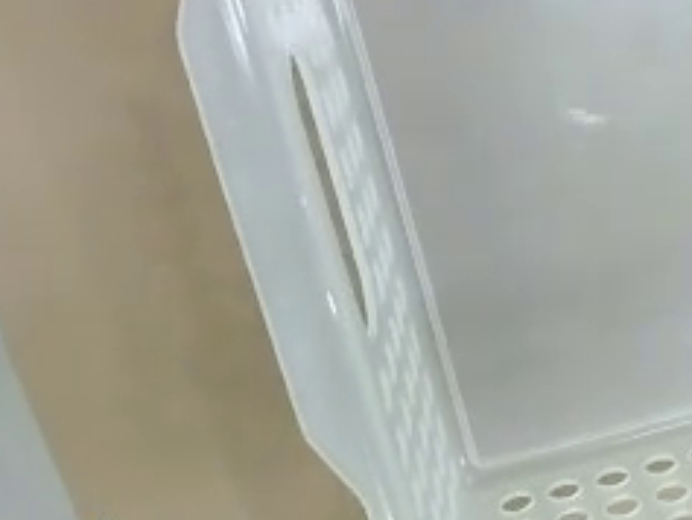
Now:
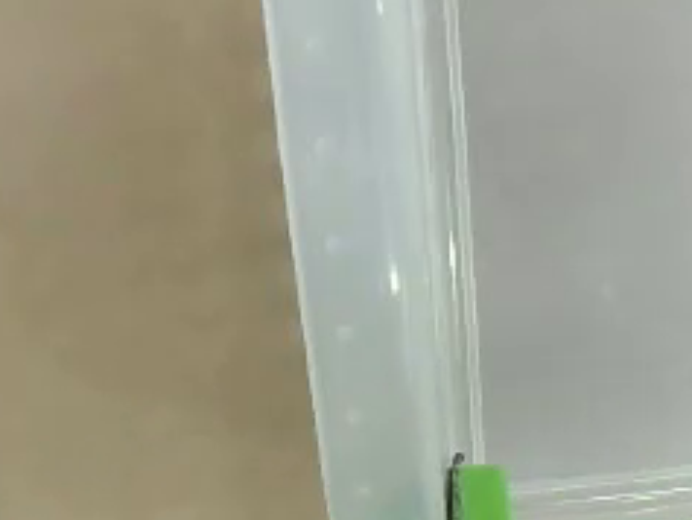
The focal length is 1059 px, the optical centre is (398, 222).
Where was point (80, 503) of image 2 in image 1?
[152, 486]
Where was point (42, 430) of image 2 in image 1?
[123, 426]
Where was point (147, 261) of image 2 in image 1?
[208, 286]
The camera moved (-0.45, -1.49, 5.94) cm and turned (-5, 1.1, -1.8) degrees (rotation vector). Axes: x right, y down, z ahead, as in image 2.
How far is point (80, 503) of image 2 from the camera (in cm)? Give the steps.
Match in image 1: (152, 486)
Lens distortion: too large to triangulate
Depth by eye: about 20.7 cm
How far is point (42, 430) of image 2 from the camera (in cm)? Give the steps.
Match in image 1: (123, 426)
Lens distortion: too large to triangulate
Depth by eye: about 20.0 cm
